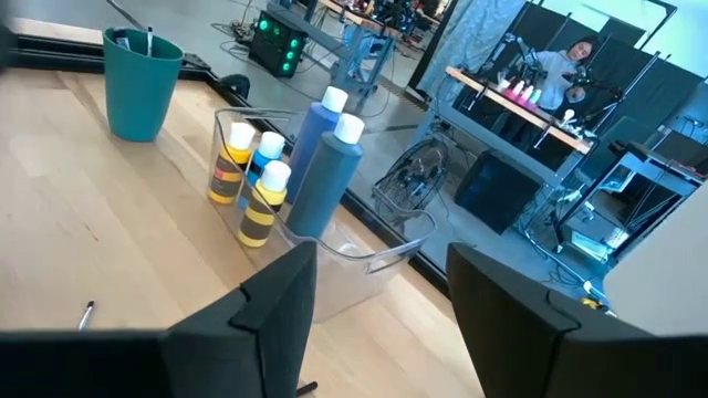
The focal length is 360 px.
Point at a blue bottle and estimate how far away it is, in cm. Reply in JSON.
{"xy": [337, 155], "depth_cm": 38.0}
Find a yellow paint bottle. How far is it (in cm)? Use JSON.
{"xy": [229, 169], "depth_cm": 41.2}
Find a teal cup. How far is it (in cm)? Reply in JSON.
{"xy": [141, 75], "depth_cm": 41.8}
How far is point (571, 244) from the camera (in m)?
2.88
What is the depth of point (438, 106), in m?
3.15
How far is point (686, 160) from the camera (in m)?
2.63
